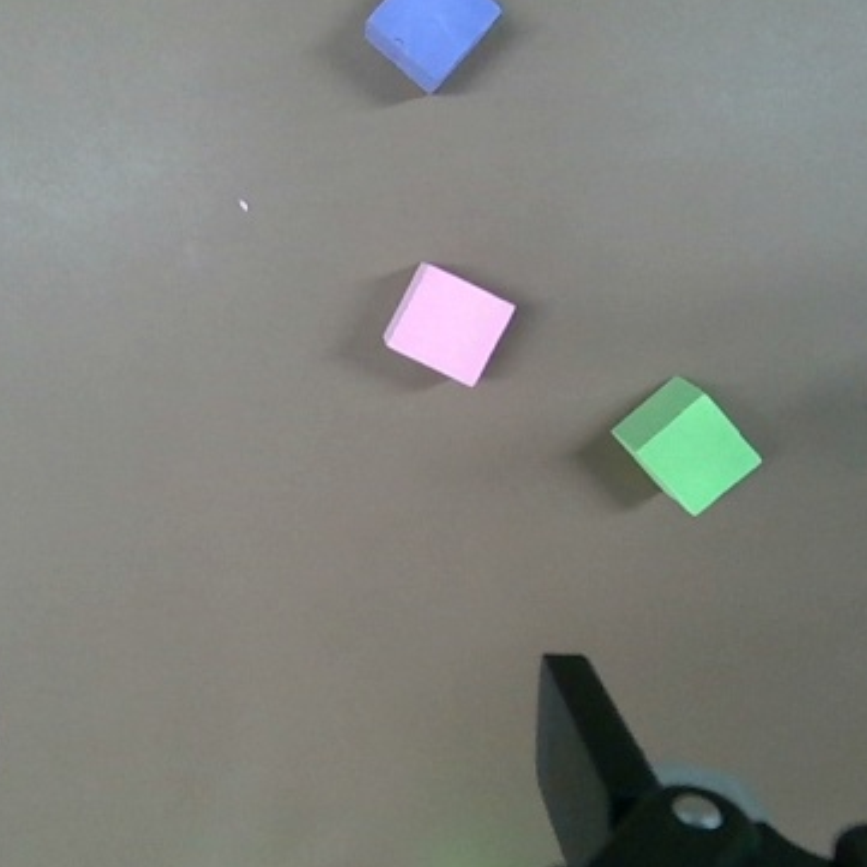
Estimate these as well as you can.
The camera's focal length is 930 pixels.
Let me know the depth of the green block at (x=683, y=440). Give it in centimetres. Around 60.5 cm.
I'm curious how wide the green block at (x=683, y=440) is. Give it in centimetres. Maybe 7.9 cm.
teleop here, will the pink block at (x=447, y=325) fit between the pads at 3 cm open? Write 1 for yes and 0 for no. 0
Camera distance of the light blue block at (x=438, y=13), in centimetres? I'd say 57.2 cm.
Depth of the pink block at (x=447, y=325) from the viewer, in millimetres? Roughly 597 mm from the viewpoint.
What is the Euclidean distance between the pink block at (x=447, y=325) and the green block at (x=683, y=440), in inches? Just about 6.8 in.
